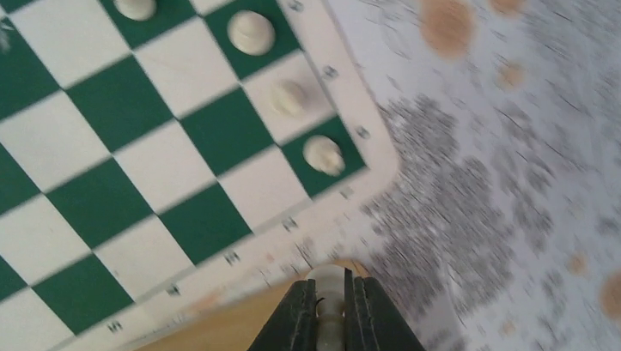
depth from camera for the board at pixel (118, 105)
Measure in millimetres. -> 185 millimetres
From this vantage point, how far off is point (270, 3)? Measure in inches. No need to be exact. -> 7 inches
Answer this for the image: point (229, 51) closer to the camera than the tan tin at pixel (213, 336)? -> yes
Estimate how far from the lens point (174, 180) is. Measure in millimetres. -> 197 millimetres
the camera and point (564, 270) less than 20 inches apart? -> yes
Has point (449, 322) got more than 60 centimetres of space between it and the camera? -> no
